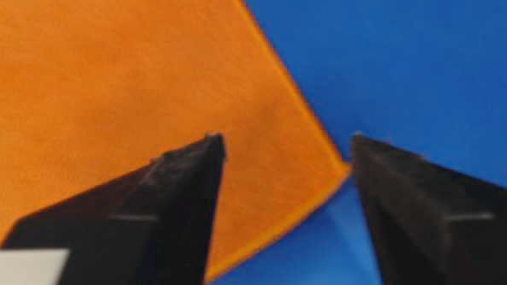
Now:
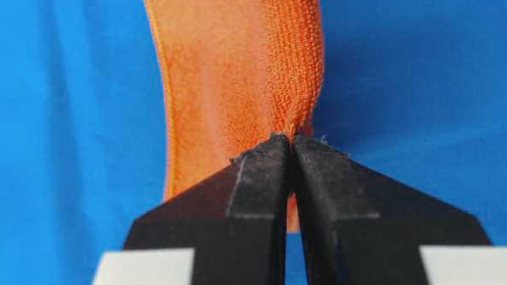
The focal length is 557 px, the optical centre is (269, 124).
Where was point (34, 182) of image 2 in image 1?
out of view
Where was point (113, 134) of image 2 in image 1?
out of view
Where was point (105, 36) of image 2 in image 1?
out of view
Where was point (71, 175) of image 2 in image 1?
out of view
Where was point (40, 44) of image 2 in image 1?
out of view
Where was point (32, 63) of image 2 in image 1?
out of view
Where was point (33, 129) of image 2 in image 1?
out of view
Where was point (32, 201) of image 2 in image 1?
out of view
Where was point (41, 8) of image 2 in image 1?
out of view
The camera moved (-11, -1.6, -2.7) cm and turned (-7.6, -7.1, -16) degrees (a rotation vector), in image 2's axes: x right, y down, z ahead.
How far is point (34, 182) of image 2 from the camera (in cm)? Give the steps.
In image 1: out of view, so can't triangulate
Depth: about 33.4 cm
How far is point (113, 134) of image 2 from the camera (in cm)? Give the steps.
In image 1: out of view, so can't triangulate
Depth: about 33.7 cm
